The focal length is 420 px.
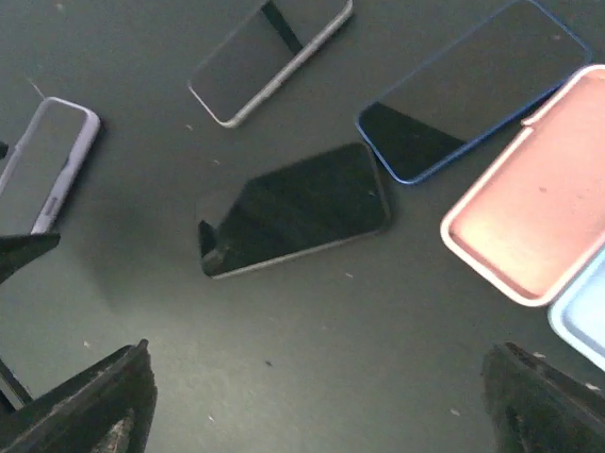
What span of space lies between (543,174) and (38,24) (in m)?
0.538

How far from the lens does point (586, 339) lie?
9.07 inches

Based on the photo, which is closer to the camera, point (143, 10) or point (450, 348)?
point (450, 348)

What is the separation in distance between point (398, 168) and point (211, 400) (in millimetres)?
212

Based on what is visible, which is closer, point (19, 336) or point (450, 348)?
point (450, 348)

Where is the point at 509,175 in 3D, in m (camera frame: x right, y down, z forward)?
(0.133, -0.033, 0.264)

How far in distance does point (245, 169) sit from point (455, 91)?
167mm

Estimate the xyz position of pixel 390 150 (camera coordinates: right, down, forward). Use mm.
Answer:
(62, -54, 293)

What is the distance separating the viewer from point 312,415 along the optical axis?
0.275 metres

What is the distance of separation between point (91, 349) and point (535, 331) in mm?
331

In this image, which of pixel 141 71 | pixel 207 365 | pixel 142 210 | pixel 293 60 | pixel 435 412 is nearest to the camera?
pixel 435 412

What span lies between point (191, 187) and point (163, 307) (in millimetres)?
100

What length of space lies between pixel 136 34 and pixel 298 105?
0.206 m

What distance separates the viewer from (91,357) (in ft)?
1.127

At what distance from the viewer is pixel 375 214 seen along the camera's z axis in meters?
0.286

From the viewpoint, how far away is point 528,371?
7.9 centimetres

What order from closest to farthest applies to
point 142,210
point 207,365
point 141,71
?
point 207,365 → point 142,210 → point 141,71

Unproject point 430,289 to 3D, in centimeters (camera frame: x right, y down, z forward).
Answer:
(8.3, 4.1, 26.9)

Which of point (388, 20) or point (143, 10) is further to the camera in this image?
point (143, 10)

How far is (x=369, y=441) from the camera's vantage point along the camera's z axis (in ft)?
0.853

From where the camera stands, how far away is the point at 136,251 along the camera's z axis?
1.157 ft

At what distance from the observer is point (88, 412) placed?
0.071 metres

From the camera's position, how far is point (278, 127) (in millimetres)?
334
